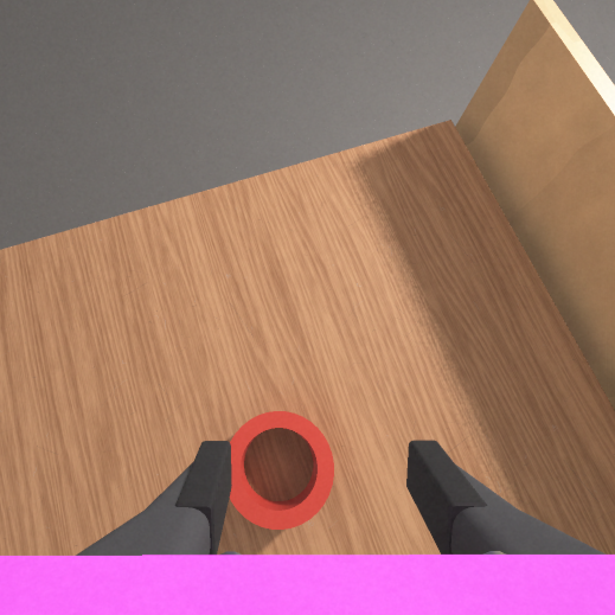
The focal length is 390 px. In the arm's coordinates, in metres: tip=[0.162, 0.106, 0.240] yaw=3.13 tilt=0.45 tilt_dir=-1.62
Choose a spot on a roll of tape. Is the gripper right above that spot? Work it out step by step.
Roll of tape: at (295, 505)
Going straight down, the gripper lands at: (288, 437)
Offset right in the picture ≈ 0.006 m
Offset up in the picture ≈ -0.062 m
Picture right, in the arm's axes = (cos(yaw), sin(yaw)) = (cos(3.13), sin(3.13)) = (-1.000, 0.012)
Picture up, in the arm's axes = (-sin(yaw), cos(yaw)) = (-0.012, -1.000)
Move = offset right * picture right + offset up * picture up = 0.006 * (-1.000, 0.012) + (-0.062) * (-0.012, -1.000) = (-0.005, 0.062) m
Target = tip + move = (0.162, 0.106) + (-0.005, 0.062) = (0.157, 0.168) m
Distance to move = sqrt((-0.005)^2 + 0.062^2) = 0.062 m
Lined up (within 0.02 m)? 0.062 >= 0.02, so no
